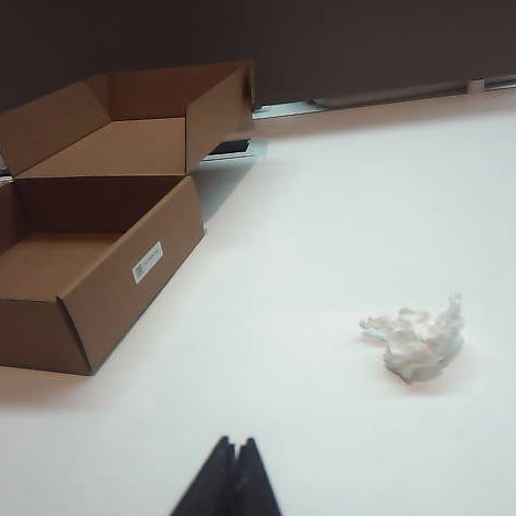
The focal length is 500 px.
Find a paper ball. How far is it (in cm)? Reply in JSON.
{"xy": [419, 341], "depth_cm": 30.0}
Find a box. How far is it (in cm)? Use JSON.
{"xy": [71, 254], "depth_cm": 46.9}
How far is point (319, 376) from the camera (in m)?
0.299
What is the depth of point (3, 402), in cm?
31.7
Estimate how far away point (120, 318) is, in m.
0.353
